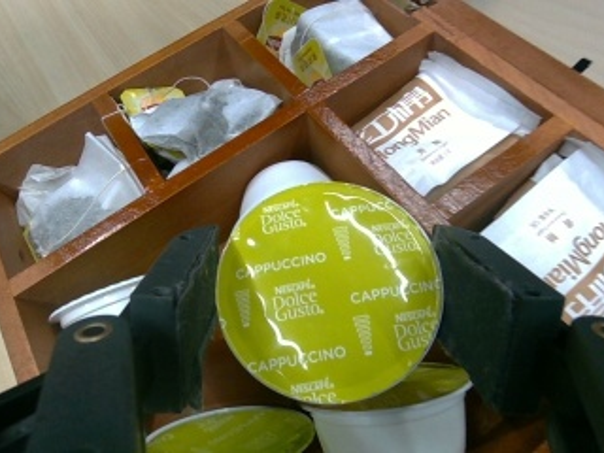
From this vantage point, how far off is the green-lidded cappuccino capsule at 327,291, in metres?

about 0.089 metres

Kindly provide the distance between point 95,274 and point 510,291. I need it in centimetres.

about 13.3 centimetres

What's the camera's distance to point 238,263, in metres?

about 0.093 metres

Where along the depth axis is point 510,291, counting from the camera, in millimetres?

about 70 millimetres

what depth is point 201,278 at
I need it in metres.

about 0.082 metres

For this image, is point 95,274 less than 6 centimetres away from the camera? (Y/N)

N

